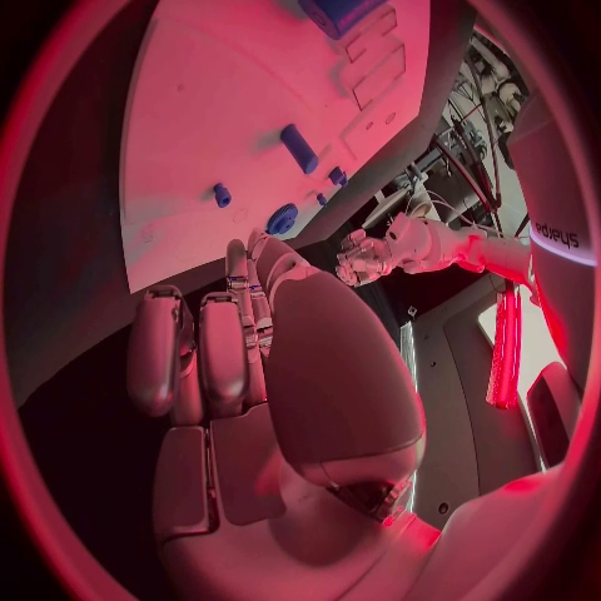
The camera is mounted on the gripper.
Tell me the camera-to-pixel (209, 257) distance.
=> about 24 cm
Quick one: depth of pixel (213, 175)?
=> about 13 cm
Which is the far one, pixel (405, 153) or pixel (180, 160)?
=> pixel (405, 153)
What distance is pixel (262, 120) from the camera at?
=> about 11 cm
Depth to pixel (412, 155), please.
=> about 44 cm
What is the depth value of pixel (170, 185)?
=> about 10 cm
